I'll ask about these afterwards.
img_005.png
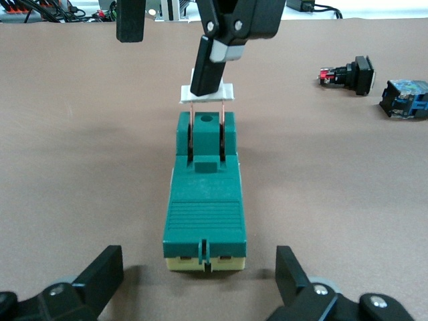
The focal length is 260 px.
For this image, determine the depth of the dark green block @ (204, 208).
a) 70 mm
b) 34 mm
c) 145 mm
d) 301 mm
c) 145 mm
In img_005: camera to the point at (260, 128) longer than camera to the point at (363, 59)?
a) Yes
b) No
b) No
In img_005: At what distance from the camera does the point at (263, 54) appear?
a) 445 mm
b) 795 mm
a) 445 mm
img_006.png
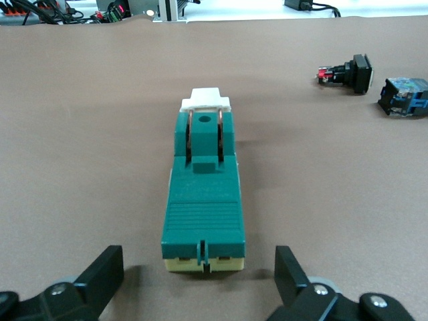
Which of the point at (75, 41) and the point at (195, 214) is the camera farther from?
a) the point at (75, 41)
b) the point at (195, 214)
a) the point at (75, 41)
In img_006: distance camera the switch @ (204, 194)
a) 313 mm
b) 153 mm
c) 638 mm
b) 153 mm
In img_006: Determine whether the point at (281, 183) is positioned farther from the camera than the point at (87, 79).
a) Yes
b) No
b) No
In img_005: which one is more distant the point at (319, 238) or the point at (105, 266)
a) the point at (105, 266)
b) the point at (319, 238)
b) the point at (319, 238)
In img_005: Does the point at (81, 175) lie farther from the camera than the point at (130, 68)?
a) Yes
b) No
b) No
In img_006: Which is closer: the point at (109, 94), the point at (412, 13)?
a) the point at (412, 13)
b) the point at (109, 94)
b) the point at (109, 94)
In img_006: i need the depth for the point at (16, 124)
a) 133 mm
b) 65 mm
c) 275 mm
c) 275 mm
